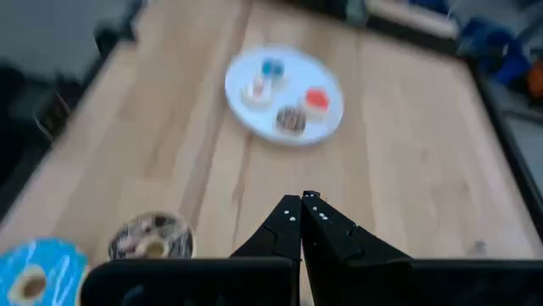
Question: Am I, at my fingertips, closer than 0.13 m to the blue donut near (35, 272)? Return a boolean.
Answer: False

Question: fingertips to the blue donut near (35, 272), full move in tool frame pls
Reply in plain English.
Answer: The fingertips will meet the blue donut near (35, 272) after a gripper-frame move of 21.5 cm to the left, 12.1 cm down and 8.7 cm forward.

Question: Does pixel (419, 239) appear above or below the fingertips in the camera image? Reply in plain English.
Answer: Pixel (419, 239) appears below the fingertips in the camera image.

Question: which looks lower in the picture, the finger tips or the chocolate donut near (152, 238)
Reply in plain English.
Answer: The chocolate donut near (152, 238) is lower in the picture.

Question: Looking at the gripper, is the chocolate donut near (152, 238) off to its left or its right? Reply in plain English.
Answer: From the hand's current position, the chocolate donut near (152, 238) is to the left.

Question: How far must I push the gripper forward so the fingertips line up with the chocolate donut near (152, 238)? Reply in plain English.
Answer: Looking down the gripper's axis, the fingertips are behind the chocolate donut near (152, 238) by 12.7 cm.

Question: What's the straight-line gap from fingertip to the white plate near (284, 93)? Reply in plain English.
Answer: Measured at the fingertips, my distance to the white plate near (284, 93) is 35.6 cm.

